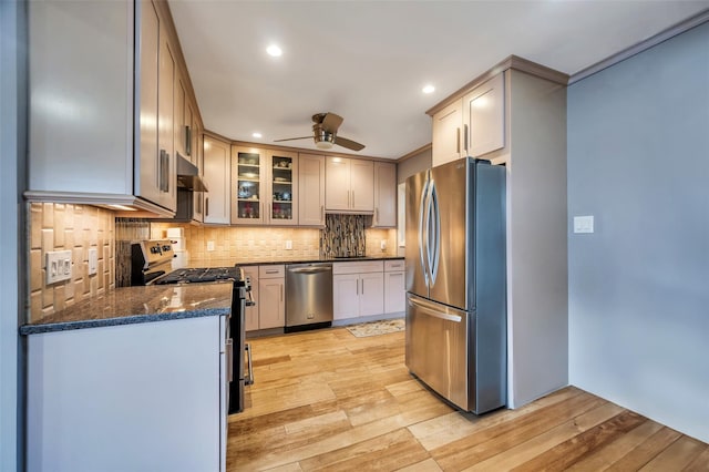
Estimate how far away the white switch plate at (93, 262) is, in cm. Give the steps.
Edge pixels: (93, 246), (93, 275)
True span ≈ 14.9 cm
Span in the image = 275 - 246 = 29 px
Focal length ≈ 280 px
Distance = focal length × true span / span in the image = 280 × 14.9 / 29 = 143.9 cm
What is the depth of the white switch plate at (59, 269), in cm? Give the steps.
Edge pixels: (58, 250), (58, 282)
True span ≈ 13.2 cm
Span in the image = 282 - 250 = 32 px
Distance = focal length × true span / span in the image = 280 × 13.2 / 32 = 115.5 cm
